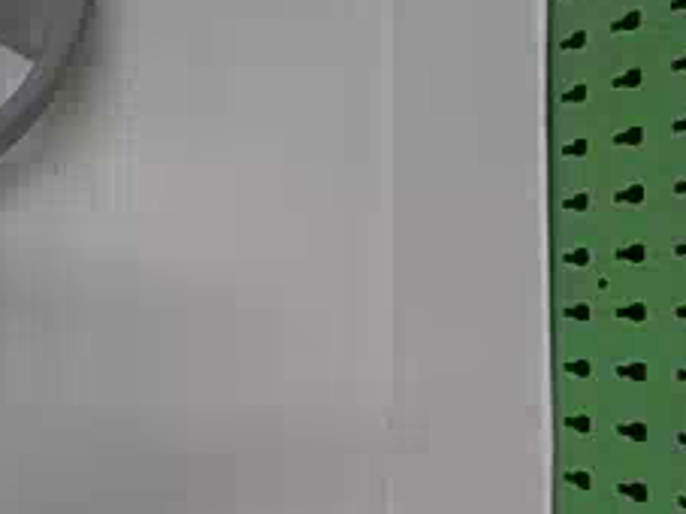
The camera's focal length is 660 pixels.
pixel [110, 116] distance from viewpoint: 0.369 metres
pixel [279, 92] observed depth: 0.447 metres
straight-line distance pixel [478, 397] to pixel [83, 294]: 0.340 metres
